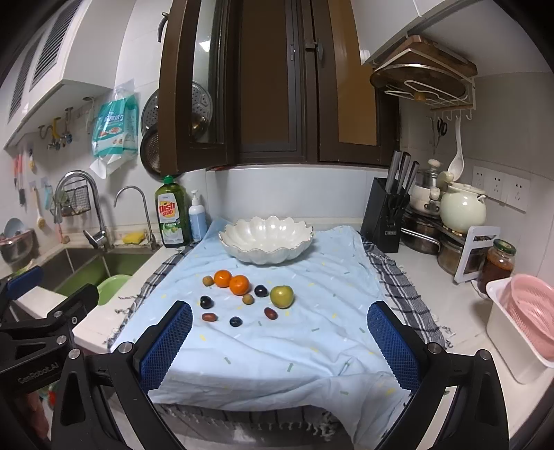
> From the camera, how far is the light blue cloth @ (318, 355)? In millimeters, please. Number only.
295
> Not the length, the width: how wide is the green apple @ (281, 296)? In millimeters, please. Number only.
47
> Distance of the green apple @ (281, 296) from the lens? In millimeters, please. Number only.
405
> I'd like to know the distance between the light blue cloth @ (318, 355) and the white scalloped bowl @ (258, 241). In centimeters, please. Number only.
47.6
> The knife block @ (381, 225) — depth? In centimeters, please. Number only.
61.5
